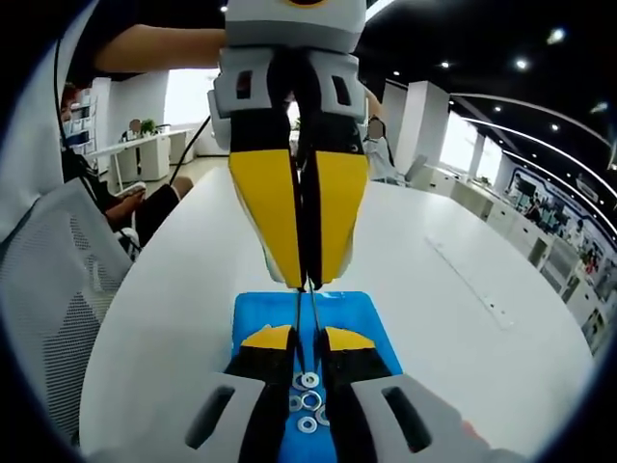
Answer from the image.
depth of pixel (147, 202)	0.63 meters.
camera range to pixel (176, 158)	3.22 meters.
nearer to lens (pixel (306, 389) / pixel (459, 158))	Pixel (306, 389).
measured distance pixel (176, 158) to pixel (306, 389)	4.39 meters.
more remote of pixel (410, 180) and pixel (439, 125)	Pixel (439, 125).
